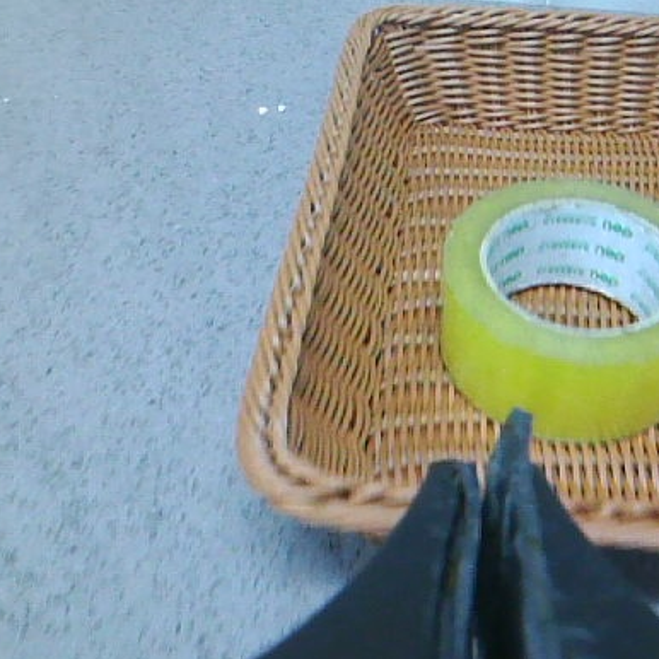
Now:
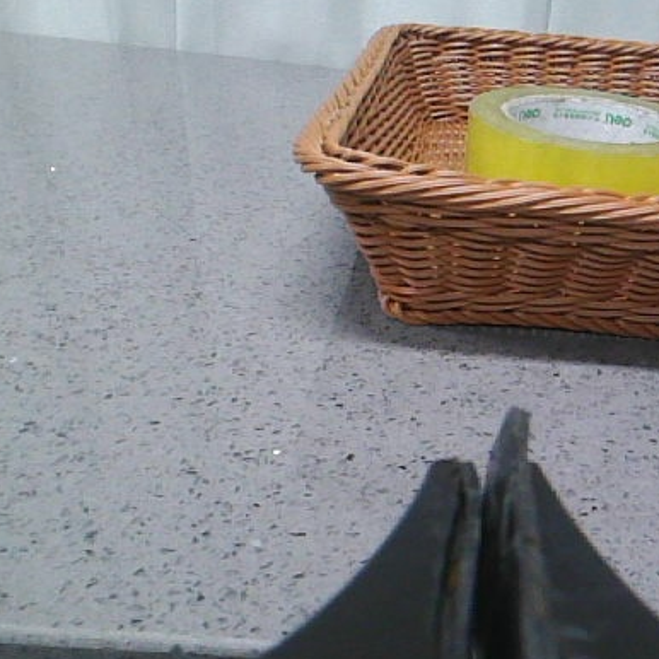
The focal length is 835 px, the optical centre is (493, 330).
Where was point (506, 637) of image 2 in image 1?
on the gripper
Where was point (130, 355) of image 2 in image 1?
[93, 643]
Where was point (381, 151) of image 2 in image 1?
[350, 277]
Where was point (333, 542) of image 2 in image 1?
out of view
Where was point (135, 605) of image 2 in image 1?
out of view
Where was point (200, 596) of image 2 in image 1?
out of view
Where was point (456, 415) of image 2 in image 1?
out of view
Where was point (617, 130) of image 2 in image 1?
[615, 236]
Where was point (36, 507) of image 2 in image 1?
out of view
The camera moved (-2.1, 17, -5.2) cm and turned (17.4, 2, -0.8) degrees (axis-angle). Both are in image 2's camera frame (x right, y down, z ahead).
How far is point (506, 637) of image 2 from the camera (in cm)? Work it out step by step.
Same point in image 1: it moves with the camera, so can't triangulate
Depth by eye ≈ 8.5 cm
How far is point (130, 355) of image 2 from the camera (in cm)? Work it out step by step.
Same point in image 1: (93, 643)
Lens distortion: small
With the camera's turn undone = (93, 643) rotated by (-17.4, -2, 0.8) degrees = (-31, 984)
Shift in y = 984 - 355 = 629 px
Pixels from centre = 984 - 330 = 654 px
Depth = (focal length × move down - pixels from centre × move ahead) / shift = (835 × 17 - 654 × (-5.2)) / 629 = (14195 - (-3400.8)) / 629 = 17595.8 / 629 = 28.0 cm
